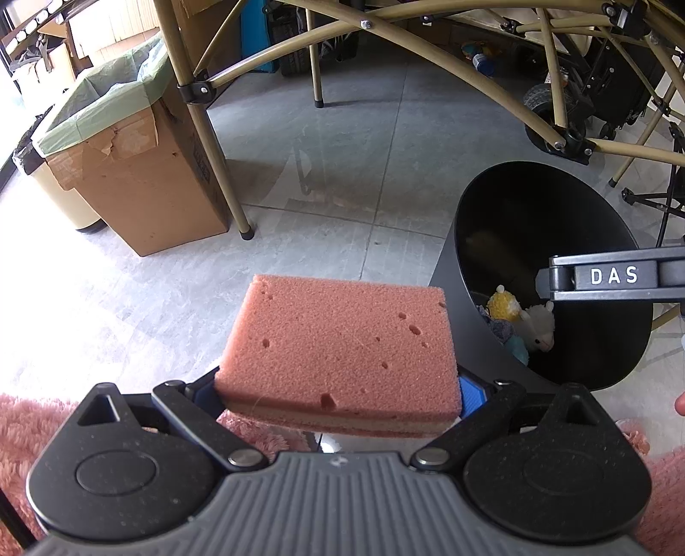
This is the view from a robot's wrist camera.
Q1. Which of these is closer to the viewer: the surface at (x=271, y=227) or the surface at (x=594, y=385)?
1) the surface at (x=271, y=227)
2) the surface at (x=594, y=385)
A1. 2

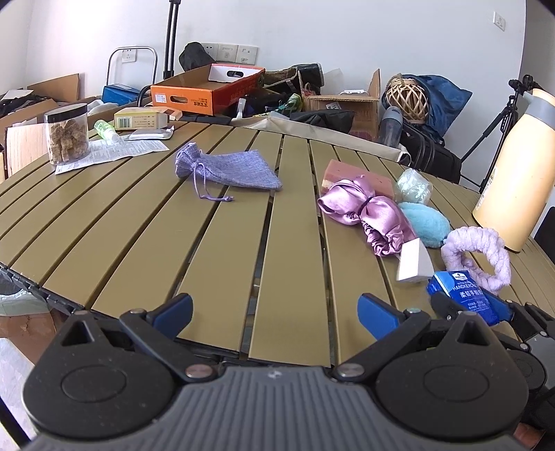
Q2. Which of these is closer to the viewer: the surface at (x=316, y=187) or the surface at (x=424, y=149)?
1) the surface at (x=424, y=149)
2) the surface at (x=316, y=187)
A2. 2

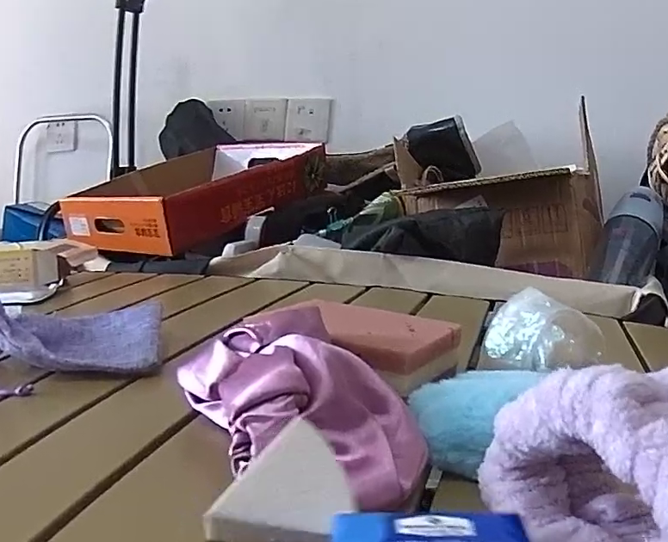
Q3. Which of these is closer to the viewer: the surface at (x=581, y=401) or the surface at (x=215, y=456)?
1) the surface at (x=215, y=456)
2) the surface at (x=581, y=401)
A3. 2

